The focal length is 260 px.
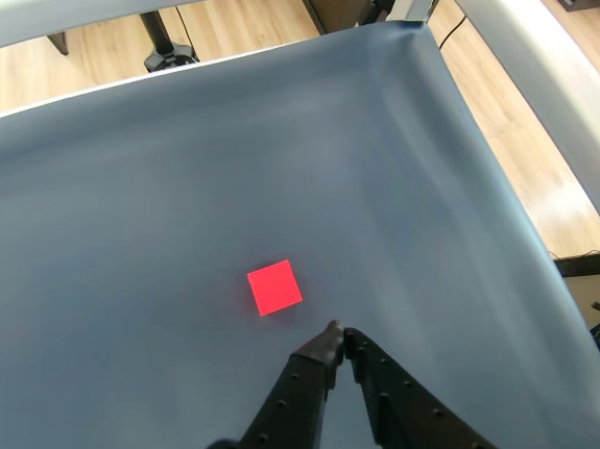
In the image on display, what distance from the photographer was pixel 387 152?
21.0cm

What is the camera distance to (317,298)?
0.178 meters

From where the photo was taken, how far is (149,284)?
0.574 feet

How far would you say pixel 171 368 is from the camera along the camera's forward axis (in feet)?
0.533

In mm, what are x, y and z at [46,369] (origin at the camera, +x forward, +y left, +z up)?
(159, 166, -95)

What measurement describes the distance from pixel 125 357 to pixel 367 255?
0.178 meters

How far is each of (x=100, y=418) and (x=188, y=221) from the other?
136mm

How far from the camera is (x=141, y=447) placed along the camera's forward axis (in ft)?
0.494

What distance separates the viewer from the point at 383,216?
0.196m

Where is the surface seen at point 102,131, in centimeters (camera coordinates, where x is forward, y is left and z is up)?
(19.9, 15.3, 7.2)

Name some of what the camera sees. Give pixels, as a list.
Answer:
- red cube (273, 288)

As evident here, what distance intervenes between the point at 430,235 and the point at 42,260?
0.920 feet

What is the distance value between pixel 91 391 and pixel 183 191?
14.4cm

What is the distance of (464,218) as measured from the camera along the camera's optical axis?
199 mm

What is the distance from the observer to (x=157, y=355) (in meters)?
0.164
